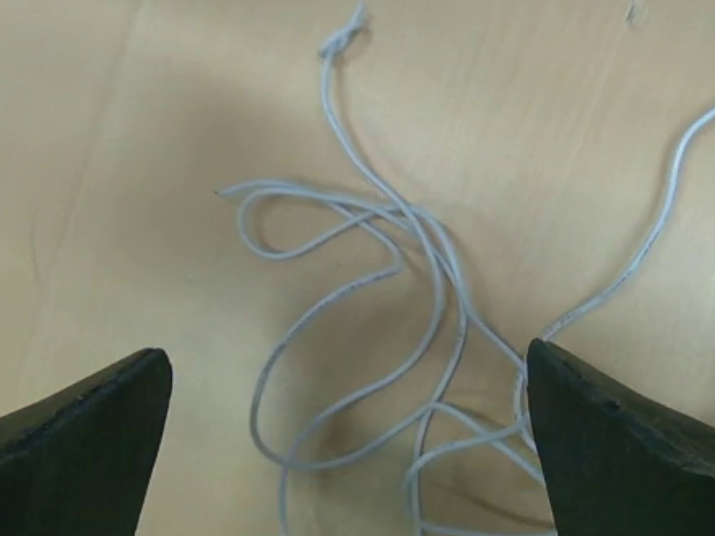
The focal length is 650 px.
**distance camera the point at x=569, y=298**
Roughly 0.170 m from the viewpoint.

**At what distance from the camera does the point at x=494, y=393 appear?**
I'd say 0.174 m.

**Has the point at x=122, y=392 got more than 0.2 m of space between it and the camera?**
no

